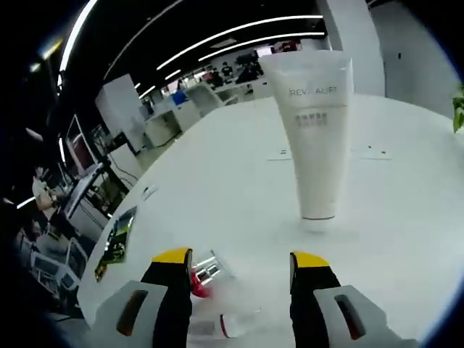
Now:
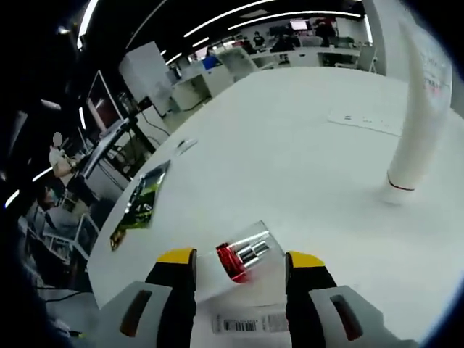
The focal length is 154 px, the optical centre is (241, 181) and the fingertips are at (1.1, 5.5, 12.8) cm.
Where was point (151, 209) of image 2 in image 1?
[125, 247]
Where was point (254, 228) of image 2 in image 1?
[207, 255]
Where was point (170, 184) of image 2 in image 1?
[139, 226]
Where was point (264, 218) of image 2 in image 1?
[215, 247]
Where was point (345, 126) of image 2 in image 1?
[281, 161]
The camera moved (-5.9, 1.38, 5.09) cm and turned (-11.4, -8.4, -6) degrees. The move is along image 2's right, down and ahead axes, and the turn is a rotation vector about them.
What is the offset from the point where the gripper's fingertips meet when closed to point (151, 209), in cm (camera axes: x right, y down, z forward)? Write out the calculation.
Match in image 1: (125, 247)
Lens distortion: too large to triangulate
Depth ≈ 23.8 cm
Right of the camera ≈ -16.0 cm
Down from the camera ≈ 5.0 cm
Offset = (right, down, depth) − fingertips = (-16.0, 5.0, 23.8) − (1.1, 5.5, 12.8) = (-17.1, -0.5, 11.0) cm
If I closed now, would that point be between the fingertips? no
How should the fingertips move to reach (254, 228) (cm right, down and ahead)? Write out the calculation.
Match in image 1: (207, 255)
Lens distortion: too large to triangulate
Depth ≈ 16.4 cm
Right of the camera ≈ 1.4 cm
Down from the camera ≈ 5.2 cm
Offset = (right, down, depth) − fingertips = (1.4, 5.2, 16.4) − (1.1, 5.5, 12.8) = (0.3, -0.3, 3.6) cm
If I closed now, would that point be between the fingertips? no
